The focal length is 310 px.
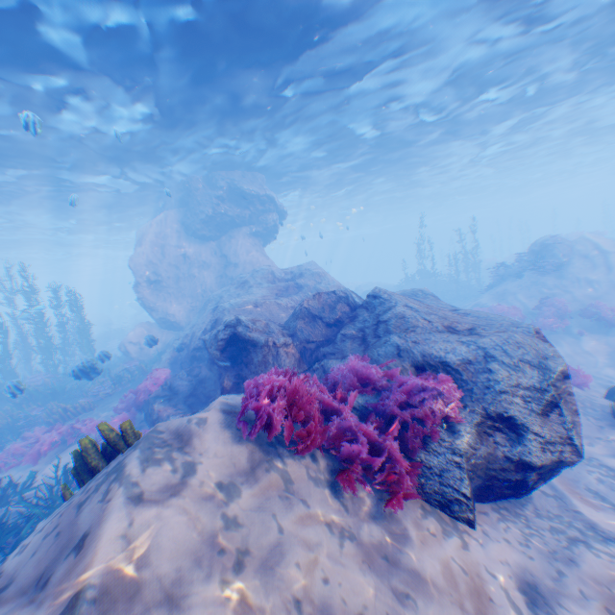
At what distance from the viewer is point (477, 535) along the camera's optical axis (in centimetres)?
391

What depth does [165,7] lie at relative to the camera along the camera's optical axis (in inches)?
337

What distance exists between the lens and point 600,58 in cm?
1475

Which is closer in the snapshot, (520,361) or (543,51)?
(520,361)

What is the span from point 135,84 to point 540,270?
73.9 feet

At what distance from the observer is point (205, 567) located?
230cm

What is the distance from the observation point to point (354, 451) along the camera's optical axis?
3965 millimetres

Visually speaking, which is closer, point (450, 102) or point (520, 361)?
point (520, 361)

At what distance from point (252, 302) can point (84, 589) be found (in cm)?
1031

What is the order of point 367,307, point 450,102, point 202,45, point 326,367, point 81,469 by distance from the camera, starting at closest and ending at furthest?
point 81,469 → point 326,367 → point 367,307 → point 202,45 → point 450,102

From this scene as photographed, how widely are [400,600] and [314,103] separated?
56.4 ft

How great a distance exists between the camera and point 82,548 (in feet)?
7.68

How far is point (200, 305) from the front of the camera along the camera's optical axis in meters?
20.4

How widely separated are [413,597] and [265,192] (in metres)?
22.1

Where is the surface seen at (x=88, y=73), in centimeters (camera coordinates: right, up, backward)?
(-749, 801, -1053)

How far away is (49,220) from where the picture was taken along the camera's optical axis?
26.2 metres

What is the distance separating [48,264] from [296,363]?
5922cm

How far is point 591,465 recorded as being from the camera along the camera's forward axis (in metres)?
6.50

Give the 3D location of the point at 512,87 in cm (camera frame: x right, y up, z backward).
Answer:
(1085, 1161, -1627)

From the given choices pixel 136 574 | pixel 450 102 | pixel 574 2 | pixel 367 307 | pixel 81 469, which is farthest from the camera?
pixel 450 102

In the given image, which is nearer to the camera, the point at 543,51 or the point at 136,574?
the point at 136,574

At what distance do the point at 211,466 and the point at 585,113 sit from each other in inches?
1243

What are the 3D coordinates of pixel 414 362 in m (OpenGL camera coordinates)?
(2.03, -1.05, -5.82)
